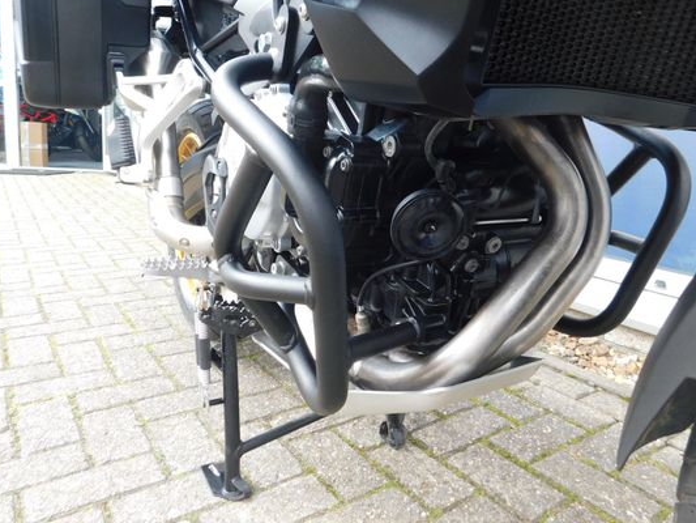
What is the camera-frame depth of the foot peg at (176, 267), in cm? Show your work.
Edge pixels: (141, 264), (210, 270)
Physical size across the view ≈ 11.4 cm
Size in pixels = sqrt((210 - 141)^2 + (270 - 264)^2) = 69 px
Focal length ≈ 560 px
Distance from the camera = focal length * physical size / size in pixels = 560 * 11.4 / 69 = 92.5 cm
